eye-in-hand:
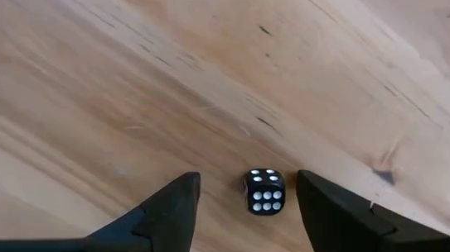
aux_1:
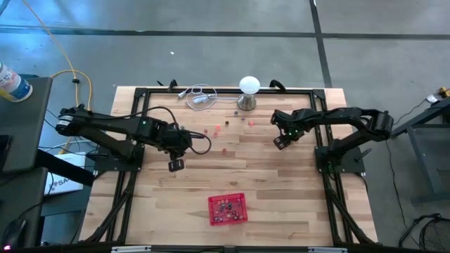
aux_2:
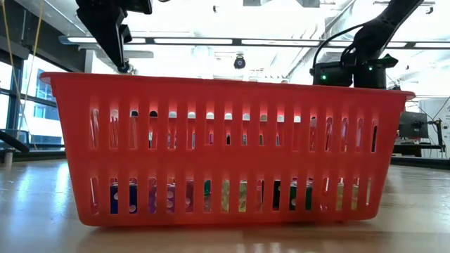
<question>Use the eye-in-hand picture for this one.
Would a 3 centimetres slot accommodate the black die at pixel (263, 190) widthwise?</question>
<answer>yes</answer>
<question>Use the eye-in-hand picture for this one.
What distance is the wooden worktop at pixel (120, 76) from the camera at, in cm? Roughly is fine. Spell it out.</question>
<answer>nine centimetres</answer>
